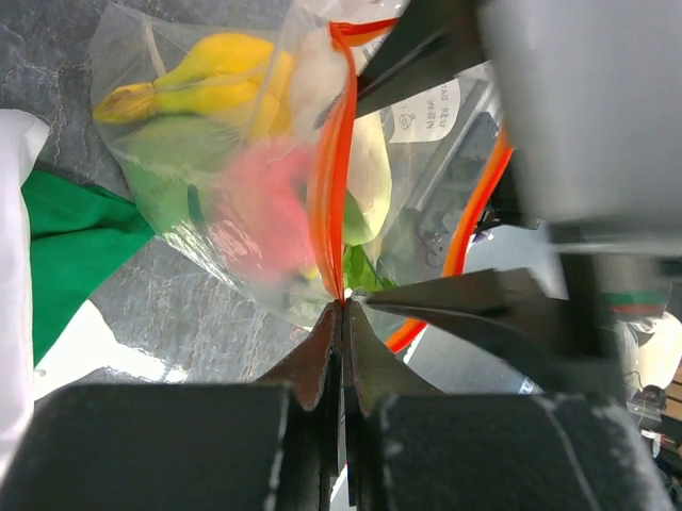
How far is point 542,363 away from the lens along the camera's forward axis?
4.94 inches

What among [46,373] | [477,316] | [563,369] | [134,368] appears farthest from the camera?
[134,368]

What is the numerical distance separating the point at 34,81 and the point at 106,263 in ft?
0.416

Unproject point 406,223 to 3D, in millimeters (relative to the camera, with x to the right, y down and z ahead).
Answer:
(72, -41, 508)

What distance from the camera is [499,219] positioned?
1.627 ft

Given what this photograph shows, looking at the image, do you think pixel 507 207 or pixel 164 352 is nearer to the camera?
pixel 164 352

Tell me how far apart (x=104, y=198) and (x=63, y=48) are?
3.97 inches

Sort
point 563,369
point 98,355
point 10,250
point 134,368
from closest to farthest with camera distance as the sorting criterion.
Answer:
point 563,369, point 10,250, point 98,355, point 134,368

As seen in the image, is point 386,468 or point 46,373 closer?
point 386,468

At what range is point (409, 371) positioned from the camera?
8.8 centimetres

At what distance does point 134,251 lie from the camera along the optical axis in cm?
31.7

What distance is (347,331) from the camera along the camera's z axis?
11.5 centimetres

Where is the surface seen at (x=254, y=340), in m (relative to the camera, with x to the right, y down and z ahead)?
(-0.091, 0.081, 0.409)

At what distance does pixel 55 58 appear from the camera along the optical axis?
27.4 cm

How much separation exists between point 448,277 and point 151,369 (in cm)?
27.7

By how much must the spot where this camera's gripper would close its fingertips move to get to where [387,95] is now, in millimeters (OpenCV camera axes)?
(18, -83, 17)

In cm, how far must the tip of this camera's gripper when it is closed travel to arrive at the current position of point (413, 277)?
37.8

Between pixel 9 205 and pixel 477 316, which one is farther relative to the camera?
pixel 9 205

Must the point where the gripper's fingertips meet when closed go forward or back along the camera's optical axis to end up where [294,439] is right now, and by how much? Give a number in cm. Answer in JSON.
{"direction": "back", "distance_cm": 10.8}

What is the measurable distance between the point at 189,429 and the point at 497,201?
488 millimetres

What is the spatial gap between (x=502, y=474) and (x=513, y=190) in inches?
18.25

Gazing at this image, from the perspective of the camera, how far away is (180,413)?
33 millimetres

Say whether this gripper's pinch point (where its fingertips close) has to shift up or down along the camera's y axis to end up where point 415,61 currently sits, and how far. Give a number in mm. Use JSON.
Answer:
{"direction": "up", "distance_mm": 84}

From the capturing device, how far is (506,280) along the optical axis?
177 millimetres

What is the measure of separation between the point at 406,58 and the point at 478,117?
46.0 cm

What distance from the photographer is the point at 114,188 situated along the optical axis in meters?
0.310

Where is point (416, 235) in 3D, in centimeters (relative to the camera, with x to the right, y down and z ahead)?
(8.5, -2.6, 51.8)
